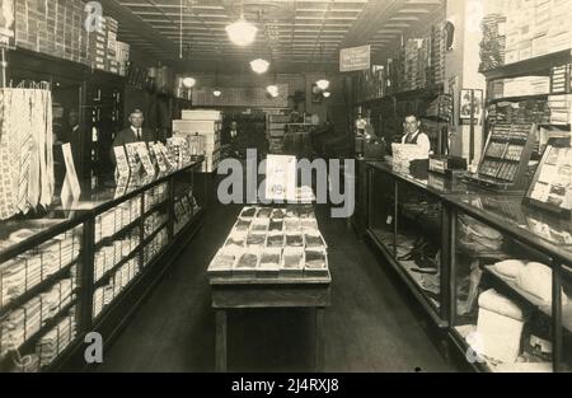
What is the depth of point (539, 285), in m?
2.77
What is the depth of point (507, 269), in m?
3.02
